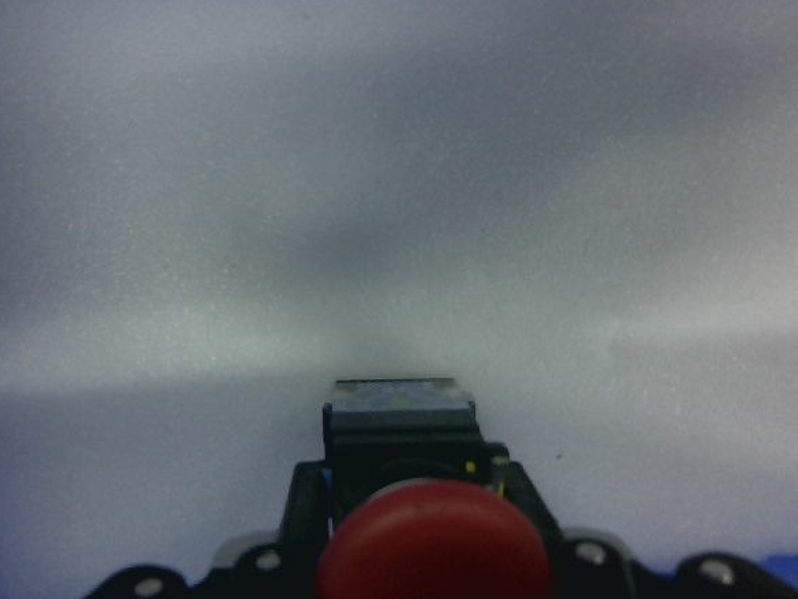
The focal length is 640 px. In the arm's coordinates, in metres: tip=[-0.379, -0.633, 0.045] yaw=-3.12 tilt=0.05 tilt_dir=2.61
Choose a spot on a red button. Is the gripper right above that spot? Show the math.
Red button: at (433, 540)
Spot straight below the gripper: (394, 438)
Gap right in the picture ≈ -0.001 m
Gap up in the picture ≈ 0.017 m, after correcting for the viewing angle (in raw pixels, the point is below the landing spot)
Picture right, in the arm's axes = (cos(yaw), sin(yaw)) = (cos(-3.12), sin(-3.12)) = (-1.000, -0.022)
Picture up, in the arm's axes = (-sin(yaw), cos(yaw)) = (0.022, -1.000)
Move = gap right × picture right + gap up × picture up = -0.001 × (-1.000, -0.022) + 0.017 × (0.022, -1.000) = (0.001, -0.017) m
Target = tip + move = (-0.379, -0.633) + (0.001, -0.017) = (-0.378, -0.650) m
Length of the move = √(0.001² + (-0.017)²) = 0.017 m
Lined up (within 0.02 m)? 0.017 < 0.02, so yes
